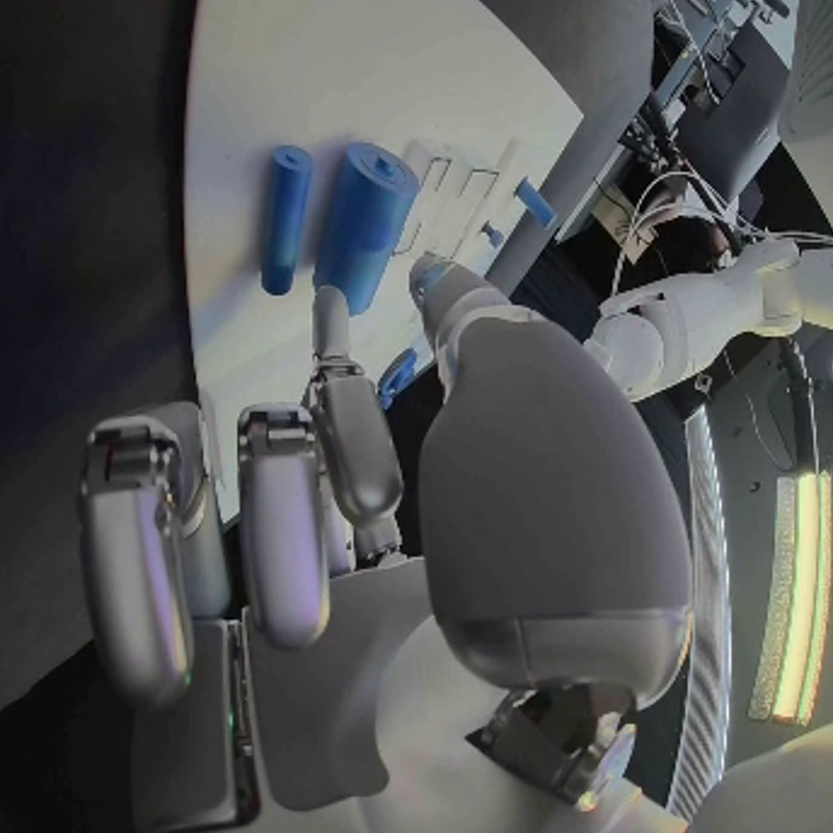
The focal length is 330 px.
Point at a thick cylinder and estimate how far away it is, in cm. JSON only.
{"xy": [364, 226], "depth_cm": 12.3}
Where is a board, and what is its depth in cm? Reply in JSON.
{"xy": [299, 37], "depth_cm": 7.7}
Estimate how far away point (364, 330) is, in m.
0.26
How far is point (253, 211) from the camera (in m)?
0.11
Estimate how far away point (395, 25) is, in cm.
9.5
